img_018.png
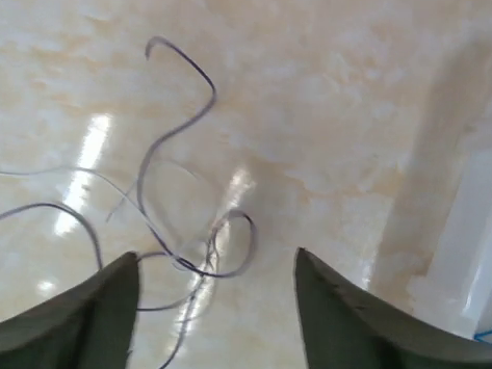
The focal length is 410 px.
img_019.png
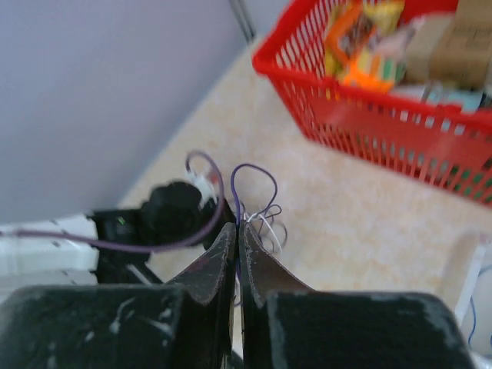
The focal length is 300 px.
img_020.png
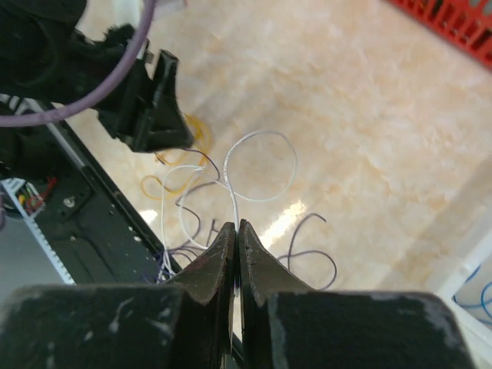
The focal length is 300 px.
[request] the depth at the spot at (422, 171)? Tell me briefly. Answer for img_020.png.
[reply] The spot at (422, 171) sits about 342mm away.
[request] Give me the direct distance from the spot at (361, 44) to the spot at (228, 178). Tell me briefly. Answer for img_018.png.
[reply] Looks like 117mm.
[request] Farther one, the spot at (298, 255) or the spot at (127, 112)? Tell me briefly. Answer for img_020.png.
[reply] My answer is the spot at (298, 255).
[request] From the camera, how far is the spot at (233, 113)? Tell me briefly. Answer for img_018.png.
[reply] The depth is 268mm.
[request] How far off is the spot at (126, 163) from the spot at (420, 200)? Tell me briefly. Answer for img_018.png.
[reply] Just about 192mm.
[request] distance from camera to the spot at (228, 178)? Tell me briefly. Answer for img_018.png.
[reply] Estimated at 268mm.
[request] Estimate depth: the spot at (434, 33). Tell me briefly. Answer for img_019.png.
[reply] 485mm or so.
